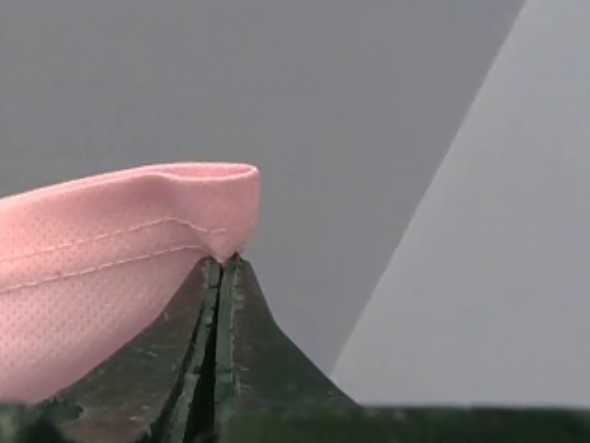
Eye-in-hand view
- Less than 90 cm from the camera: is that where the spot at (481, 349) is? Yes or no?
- yes
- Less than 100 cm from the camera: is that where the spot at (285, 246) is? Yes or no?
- yes
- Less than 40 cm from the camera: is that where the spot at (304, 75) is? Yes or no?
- no
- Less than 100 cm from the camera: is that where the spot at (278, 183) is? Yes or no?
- yes
